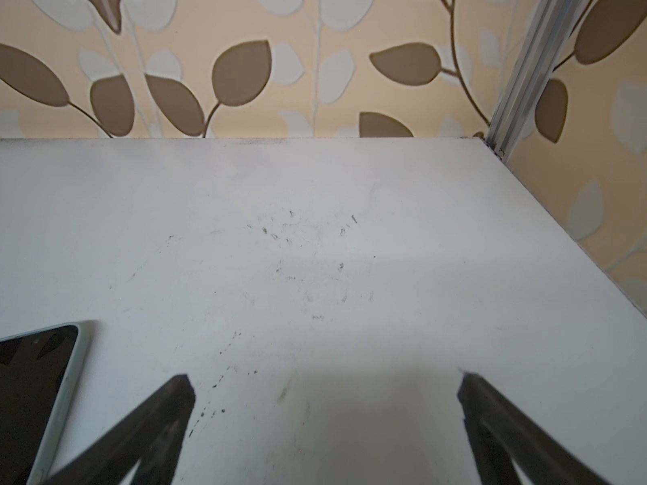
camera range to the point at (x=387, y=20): 0.397 m.
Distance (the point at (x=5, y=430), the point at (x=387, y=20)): 0.552 m.
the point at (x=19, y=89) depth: 0.413 m.
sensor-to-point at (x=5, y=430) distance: 0.163 m.
